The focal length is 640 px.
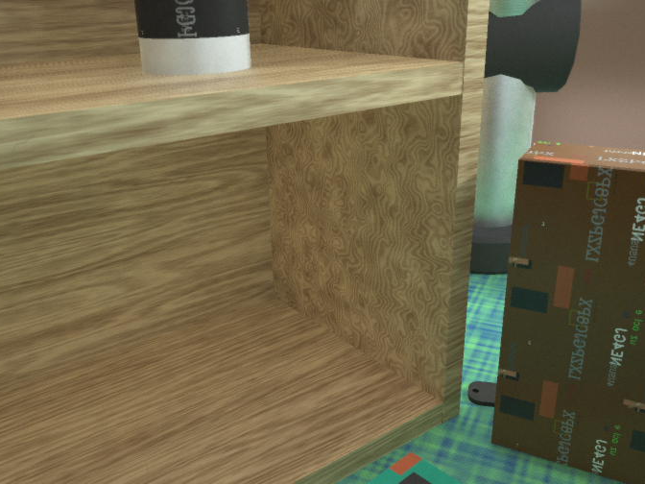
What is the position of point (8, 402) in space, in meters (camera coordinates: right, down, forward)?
(-0.185, 0.095, 0.375)

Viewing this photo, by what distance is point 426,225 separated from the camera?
346 mm

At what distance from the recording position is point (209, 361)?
0.414 meters

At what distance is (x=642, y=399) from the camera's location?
0.309m

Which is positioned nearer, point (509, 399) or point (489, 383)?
point (509, 399)

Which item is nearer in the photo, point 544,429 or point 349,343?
point 544,429

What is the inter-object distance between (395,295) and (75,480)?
0.198 m

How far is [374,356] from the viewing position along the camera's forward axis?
413mm

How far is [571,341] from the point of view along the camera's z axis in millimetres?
316

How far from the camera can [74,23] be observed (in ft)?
1.166

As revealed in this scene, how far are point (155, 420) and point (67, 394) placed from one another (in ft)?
0.213

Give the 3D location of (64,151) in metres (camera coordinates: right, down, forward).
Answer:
(-0.081, -0.029, 0.201)

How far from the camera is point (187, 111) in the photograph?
0.731 feet

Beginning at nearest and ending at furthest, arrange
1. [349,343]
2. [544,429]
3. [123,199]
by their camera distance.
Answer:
[544,429], [123,199], [349,343]

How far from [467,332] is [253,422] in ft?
0.622

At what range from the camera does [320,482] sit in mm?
323

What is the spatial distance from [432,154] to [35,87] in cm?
18.8

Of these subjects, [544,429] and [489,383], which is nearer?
[544,429]

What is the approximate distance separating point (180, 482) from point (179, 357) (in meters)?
0.117

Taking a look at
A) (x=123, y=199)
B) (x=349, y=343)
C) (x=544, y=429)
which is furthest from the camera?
(x=349, y=343)

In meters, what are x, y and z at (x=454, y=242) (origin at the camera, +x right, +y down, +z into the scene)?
(0.068, 0.000, 0.334)

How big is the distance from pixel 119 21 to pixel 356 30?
0.138 metres

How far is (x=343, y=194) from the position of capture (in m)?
0.399
